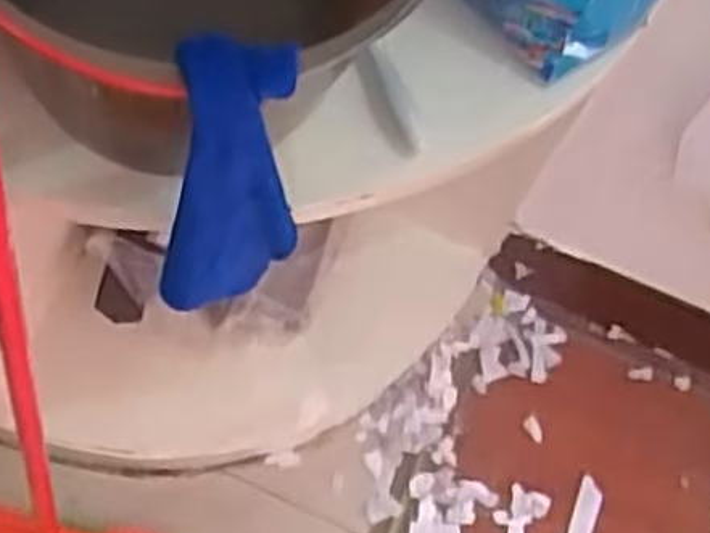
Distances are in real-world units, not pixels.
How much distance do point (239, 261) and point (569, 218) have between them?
0.744 meters

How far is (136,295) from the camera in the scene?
3.954ft

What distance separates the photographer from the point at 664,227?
122.2cm

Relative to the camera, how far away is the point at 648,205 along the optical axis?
1.199 metres

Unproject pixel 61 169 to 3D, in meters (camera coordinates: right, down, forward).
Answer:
(-0.185, -0.060, 0.677)

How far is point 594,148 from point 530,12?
46.3 centimetres

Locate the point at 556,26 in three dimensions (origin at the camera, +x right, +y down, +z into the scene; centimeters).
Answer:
(12.7, -15.3, 70.6)

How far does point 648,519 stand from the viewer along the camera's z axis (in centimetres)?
139.6

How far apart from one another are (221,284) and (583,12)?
0.913ft

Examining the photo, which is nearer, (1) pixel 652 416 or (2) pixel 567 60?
(2) pixel 567 60

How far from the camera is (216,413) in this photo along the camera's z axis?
4.168 feet

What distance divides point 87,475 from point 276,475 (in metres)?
0.238

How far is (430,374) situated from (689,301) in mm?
319

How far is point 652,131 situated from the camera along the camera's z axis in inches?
42.60

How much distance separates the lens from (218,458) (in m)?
1.308

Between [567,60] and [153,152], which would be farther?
[567,60]

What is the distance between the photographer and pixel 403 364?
1371 mm

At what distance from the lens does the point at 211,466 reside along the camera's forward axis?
1.321 m

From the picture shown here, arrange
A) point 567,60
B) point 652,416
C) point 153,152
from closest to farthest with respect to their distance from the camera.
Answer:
point 153,152 → point 567,60 → point 652,416

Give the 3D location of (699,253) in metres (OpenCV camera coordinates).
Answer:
(0.370, -0.017, 1.249)

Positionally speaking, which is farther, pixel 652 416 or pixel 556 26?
pixel 652 416

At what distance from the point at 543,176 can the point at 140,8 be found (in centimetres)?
59.9

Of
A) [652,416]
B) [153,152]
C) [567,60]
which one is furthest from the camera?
[652,416]
